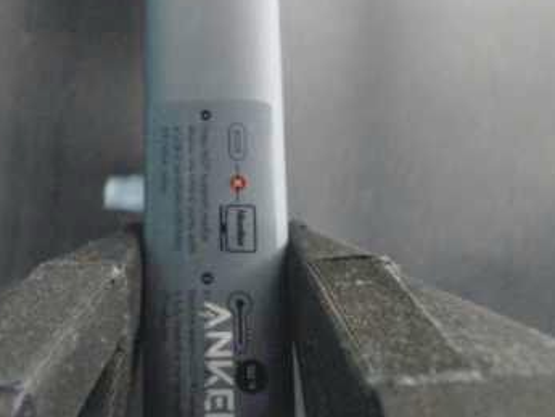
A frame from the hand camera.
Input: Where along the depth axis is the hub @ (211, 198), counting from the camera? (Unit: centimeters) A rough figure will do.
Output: Depth: 15 cm.
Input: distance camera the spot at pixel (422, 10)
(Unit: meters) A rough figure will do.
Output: That's 0.21 m.
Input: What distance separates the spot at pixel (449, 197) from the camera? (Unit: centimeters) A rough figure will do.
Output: It's 21 cm away.
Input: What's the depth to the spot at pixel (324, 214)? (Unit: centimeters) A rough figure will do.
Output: The depth is 20 cm.
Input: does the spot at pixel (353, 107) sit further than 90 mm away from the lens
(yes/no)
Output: Yes
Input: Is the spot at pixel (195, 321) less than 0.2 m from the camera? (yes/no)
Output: Yes
